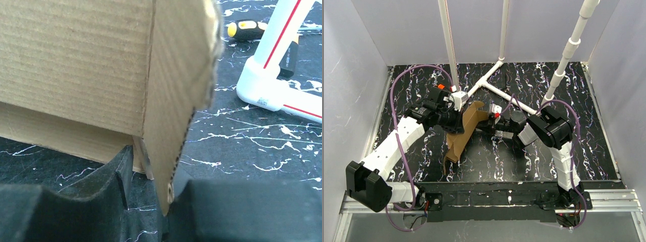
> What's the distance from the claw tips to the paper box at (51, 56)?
Around 7.9 cm.
